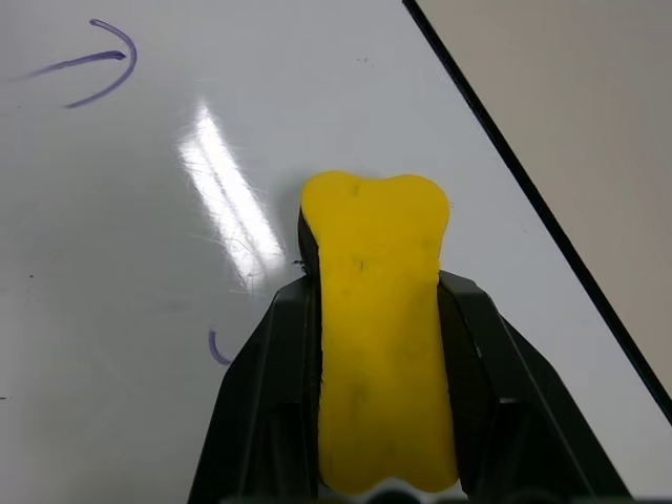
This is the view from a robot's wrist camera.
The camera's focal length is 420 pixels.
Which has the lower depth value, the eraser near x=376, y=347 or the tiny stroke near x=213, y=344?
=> The eraser
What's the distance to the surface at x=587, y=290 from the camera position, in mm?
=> Around 118 millimetres
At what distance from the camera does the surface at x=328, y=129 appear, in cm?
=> Around 12.5 centimetres
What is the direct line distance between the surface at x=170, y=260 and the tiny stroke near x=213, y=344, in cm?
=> Around 2.5 centimetres
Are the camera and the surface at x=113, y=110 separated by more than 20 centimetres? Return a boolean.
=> False
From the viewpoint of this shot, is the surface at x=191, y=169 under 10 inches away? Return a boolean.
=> True
